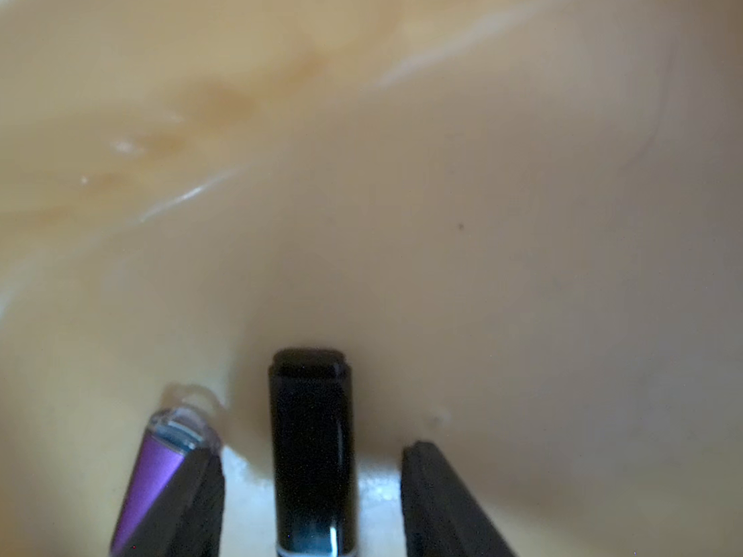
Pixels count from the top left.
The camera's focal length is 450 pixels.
Lining my fingers up with the purple drive at pixel (178, 429) takes a sideways move of 3.0 centimetres to the left.
Centering the claw on the black flash drive at pixel (313, 443) means moving it 0.0 centimetres to the right and 0.6 centimetres up.
Ignoring sideways offset, the purple drive at pixel (178, 429) is ahead of the fingertips along the gripper's pointing direction by 0.8 centimetres.
